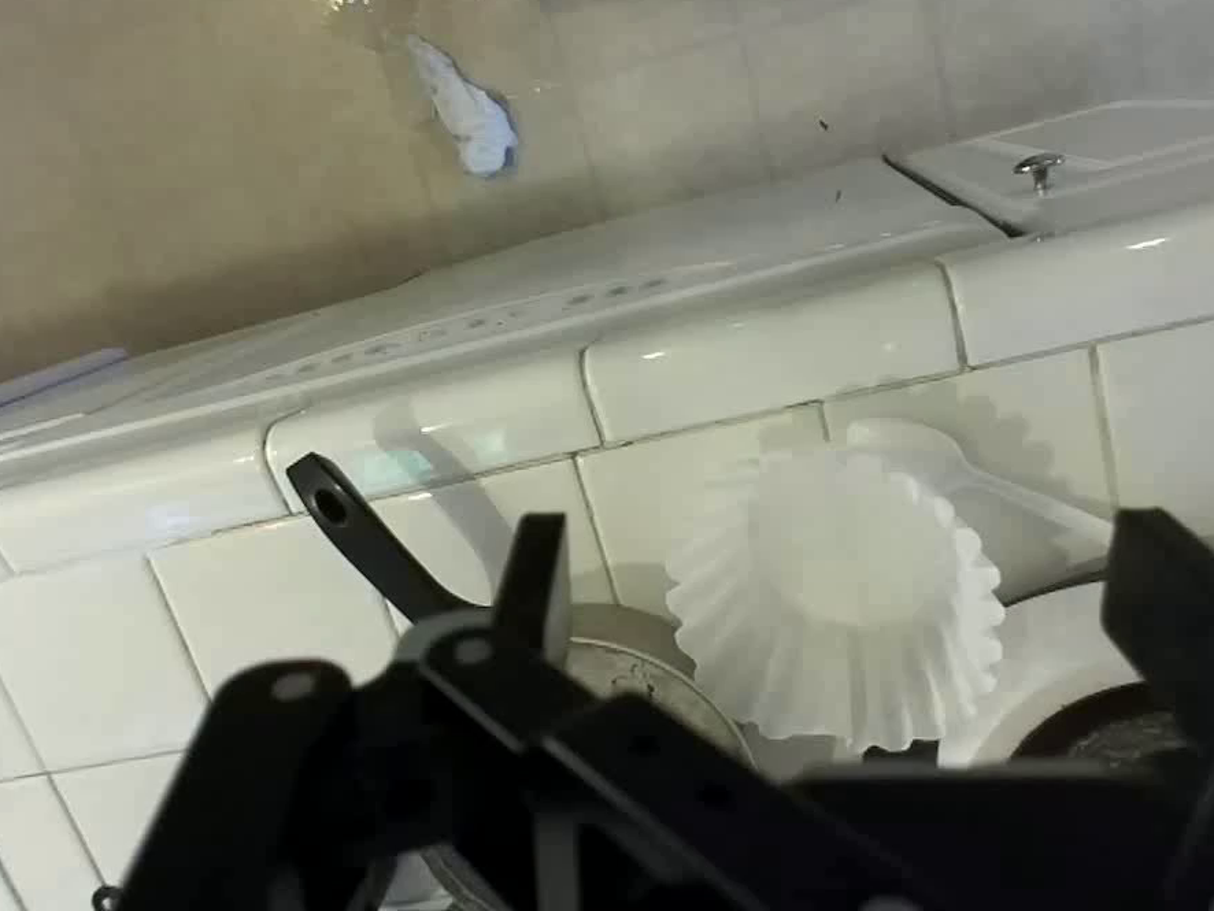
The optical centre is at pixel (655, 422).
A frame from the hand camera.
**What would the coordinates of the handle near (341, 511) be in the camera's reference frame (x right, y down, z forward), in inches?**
(-5.2, 1.4, 16.6)

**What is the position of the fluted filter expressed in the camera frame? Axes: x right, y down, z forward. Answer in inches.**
(3.1, 3.2, 17.7)

